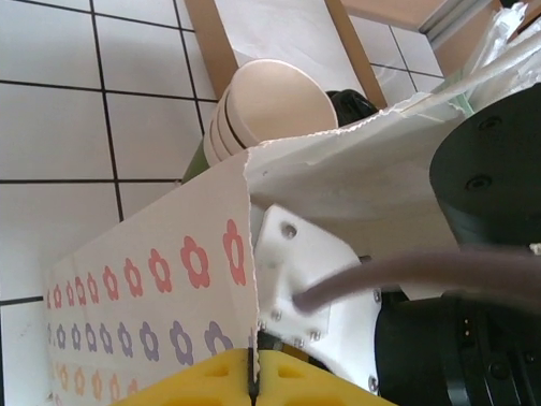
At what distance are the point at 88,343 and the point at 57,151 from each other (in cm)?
22.0

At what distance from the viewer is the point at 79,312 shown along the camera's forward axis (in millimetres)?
221

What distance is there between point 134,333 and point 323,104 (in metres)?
0.231

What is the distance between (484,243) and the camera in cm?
11.0

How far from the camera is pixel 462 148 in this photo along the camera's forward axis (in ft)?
0.420

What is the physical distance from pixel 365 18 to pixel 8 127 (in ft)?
2.009

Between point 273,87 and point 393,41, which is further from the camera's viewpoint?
point 393,41

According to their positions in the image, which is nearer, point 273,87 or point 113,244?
point 113,244

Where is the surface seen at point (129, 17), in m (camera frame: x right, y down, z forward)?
(-0.158, -0.207, 0.472)

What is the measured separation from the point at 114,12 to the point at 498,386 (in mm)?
488

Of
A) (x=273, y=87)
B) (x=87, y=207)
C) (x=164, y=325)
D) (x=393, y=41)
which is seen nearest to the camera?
(x=164, y=325)

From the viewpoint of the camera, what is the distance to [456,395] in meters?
0.150

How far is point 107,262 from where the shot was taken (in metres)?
0.182

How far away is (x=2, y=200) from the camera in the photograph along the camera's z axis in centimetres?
32.9

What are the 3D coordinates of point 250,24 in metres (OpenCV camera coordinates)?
(-0.024, -0.213, 0.511)

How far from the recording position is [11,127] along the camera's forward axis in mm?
356

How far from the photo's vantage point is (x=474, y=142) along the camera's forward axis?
12.7 centimetres
